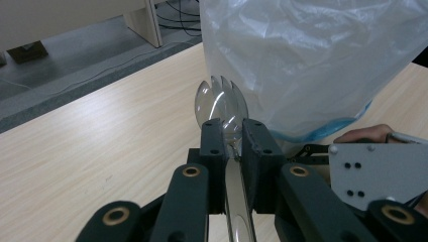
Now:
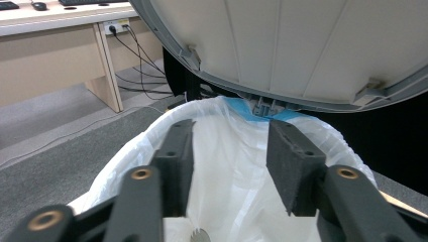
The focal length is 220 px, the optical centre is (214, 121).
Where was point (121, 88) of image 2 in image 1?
[160, 25]
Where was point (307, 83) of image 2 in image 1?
out of view
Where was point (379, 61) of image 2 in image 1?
out of view
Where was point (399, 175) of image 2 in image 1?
out of view
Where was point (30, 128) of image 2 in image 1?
[83, 60]
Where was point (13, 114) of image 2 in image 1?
[67, 48]
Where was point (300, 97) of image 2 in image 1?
out of view
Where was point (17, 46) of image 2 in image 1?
out of view
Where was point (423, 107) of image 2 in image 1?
out of view
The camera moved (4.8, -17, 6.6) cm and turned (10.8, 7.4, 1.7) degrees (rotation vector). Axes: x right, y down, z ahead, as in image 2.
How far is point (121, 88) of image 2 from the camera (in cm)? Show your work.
Match in image 1: (160, 25)
Lens distortion: small
Without the rotation = (160, 25) rotated by (-10.8, -7.4, -1.7) degrees = (131, 70)
Disparity in y = 70 - 88 = -18 px
Pixels from centre = 70 - 121 = -51 px
Depth = (focal length * move down - pixels from centre * move ahead) / disparity = (220 * (-17) - (-51) * 6.6) / (-18) = (-3740 - (-336.6)) / (-18) = -3403.4 / (-18) = 189.1 cm
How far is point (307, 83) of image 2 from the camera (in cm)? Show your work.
Match in image 1: out of view, so can't triangulate
Estimated depth: about 19.3 cm
